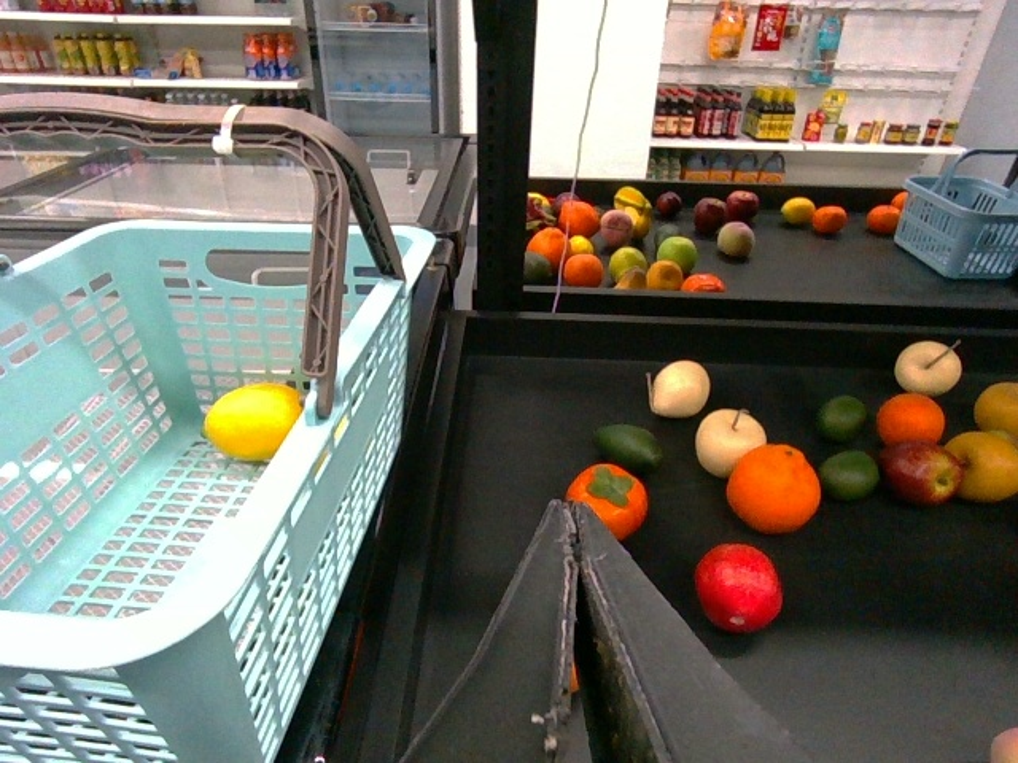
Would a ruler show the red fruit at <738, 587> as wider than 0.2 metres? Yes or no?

No.

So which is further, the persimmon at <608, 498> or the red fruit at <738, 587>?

the persimmon

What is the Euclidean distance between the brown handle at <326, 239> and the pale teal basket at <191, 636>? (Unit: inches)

Straight line: 6.2 inches.

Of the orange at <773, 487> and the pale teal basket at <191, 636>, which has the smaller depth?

The pale teal basket is nearer.

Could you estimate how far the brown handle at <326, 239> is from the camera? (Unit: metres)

About 0.264 metres.

